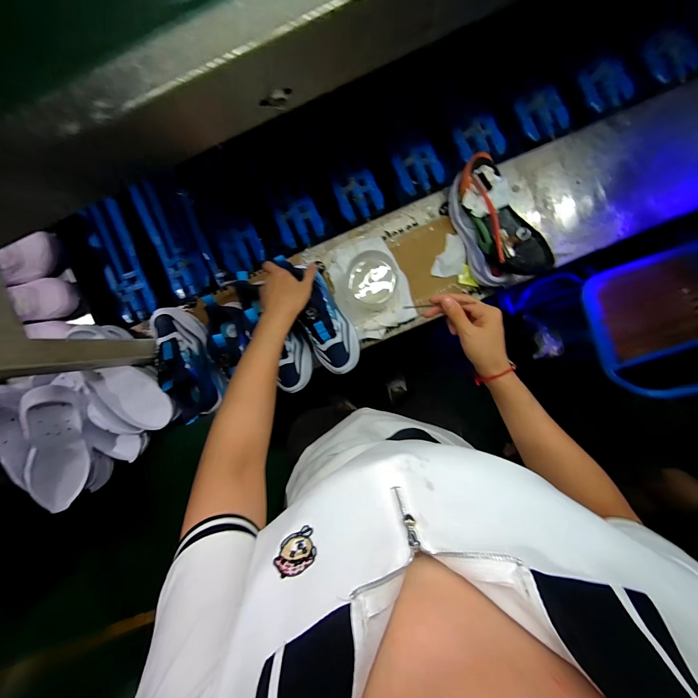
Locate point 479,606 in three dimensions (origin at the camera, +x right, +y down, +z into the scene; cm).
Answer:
(7.6, 15.0, 17.2)

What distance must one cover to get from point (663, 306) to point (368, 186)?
3.404 ft

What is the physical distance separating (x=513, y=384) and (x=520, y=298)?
1.078 metres

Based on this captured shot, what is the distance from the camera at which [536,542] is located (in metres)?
0.193

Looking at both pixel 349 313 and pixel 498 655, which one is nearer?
pixel 498 655

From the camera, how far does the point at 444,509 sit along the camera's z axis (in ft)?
0.726

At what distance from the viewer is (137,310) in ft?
2.266

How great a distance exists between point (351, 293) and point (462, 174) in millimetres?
299

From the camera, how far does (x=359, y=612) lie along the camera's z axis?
155mm

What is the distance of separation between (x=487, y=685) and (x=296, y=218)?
2.274 ft

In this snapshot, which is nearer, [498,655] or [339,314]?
[498,655]

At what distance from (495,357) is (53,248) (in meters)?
0.885

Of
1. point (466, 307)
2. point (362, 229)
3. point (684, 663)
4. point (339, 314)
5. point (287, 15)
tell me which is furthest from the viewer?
point (362, 229)

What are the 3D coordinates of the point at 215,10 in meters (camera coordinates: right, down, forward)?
(-0.106, -0.269, 0.235)

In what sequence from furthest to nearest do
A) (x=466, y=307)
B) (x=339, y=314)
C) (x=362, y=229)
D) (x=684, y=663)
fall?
1. (x=362, y=229)
2. (x=339, y=314)
3. (x=466, y=307)
4. (x=684, y=663)

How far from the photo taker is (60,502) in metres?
0.579

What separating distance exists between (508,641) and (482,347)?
276 millimetres

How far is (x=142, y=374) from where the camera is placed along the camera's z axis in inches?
23.54

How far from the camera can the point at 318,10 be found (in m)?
0.235

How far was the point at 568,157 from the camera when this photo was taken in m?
0.604

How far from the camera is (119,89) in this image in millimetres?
244

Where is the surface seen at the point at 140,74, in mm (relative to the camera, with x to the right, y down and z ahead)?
(-171, -225, 242)

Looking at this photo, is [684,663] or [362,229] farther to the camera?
[362,229]
